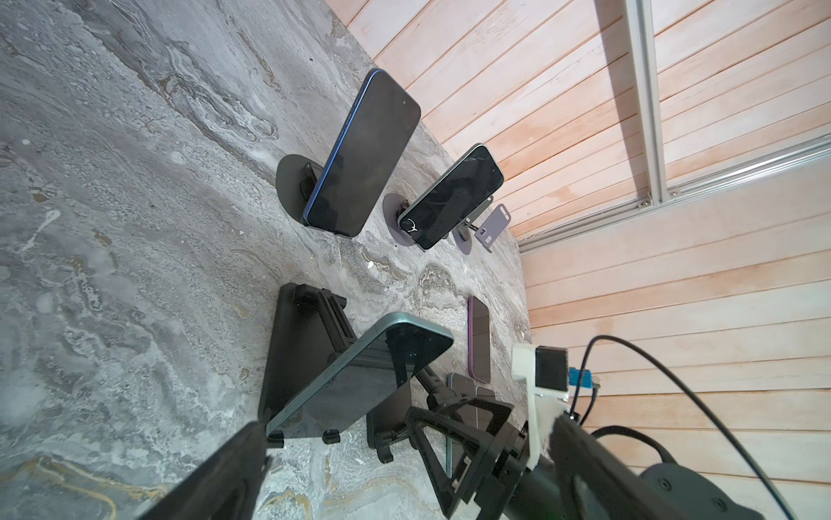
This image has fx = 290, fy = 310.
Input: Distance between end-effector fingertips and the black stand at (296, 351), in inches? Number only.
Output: 7.7
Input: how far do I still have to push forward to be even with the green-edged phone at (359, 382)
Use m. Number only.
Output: 0.085
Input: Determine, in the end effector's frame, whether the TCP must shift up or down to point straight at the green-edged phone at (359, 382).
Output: down
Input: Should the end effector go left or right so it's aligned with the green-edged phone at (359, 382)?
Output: left
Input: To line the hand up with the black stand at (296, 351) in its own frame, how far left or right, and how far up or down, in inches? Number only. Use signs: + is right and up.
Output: -3.9, -3.7
